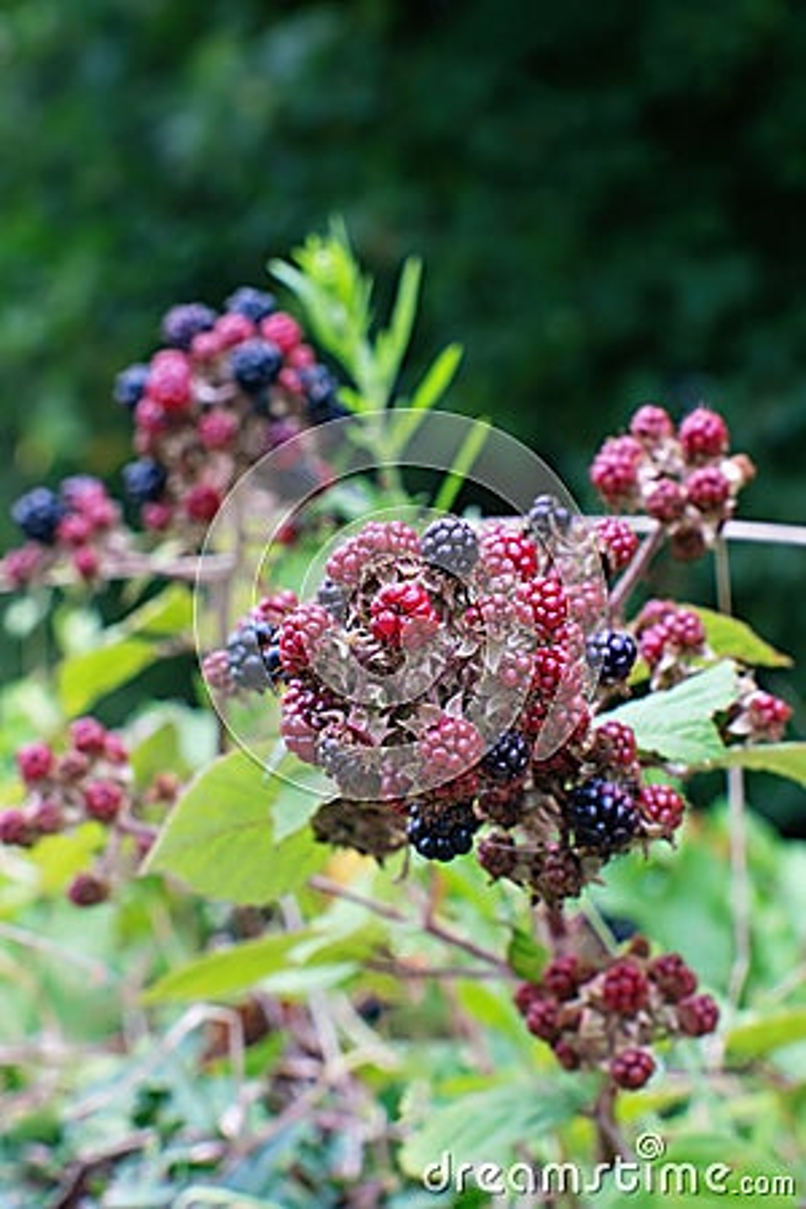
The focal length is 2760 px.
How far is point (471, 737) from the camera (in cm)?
64.0
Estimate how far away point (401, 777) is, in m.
0.650
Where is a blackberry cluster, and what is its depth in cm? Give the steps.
Pixel: (463, 697)
Endpoints: (291, 600), (667, 836)
Span in the image = √((667 − 291)² + (836 − 600)²) = 444 px
True span ≈ 10.5 cm
Depth = focal length × true span ÷ span in the image = 2760 × 10.5 ÷ 444 = 65.3 cm
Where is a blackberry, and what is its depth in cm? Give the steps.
Pixel: (603, 815)
Endpoints: (581, 783), (624, 847)
Span in the image = √((624 − 581)² + (847 − 783)²) = 77 px
True span ≈ 1.9 cm
Depth = focal length × true span ÷ span in the image = 2760 × 1.9 ÷ 77 = 68.1 cm
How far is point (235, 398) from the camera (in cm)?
92.7
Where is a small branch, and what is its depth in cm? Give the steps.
Pixel: (635, 570)
Endpoints: (611, 613), (662, 527)
Span in the image = √((662 − 611)² + (613 − 527)²) = 100 px
True span ≈ 2.7 cm
Depth = focal length × true span ÷ span in the image = 2760 × 2.7 ÷ 100 = 74.5 cm
